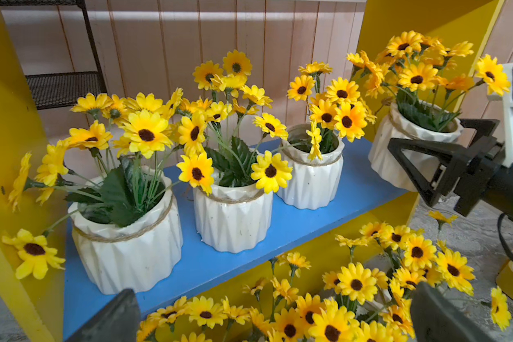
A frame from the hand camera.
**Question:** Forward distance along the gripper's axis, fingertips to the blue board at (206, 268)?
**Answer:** approx. 5 inches

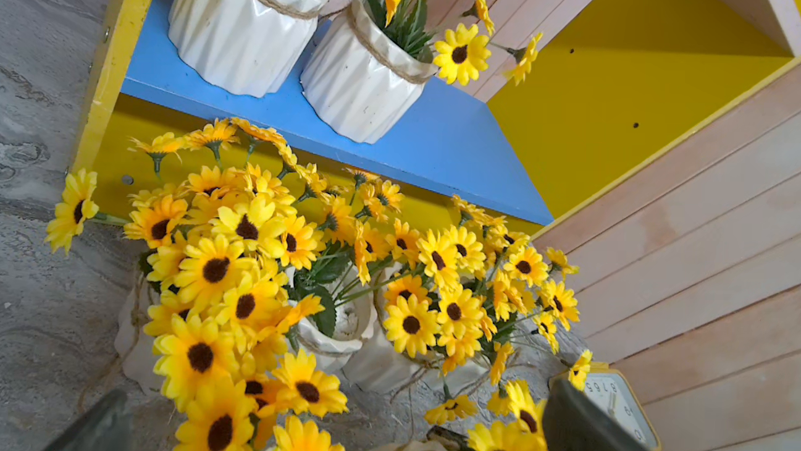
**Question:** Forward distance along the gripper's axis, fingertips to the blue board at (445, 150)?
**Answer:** approx. 13 inches

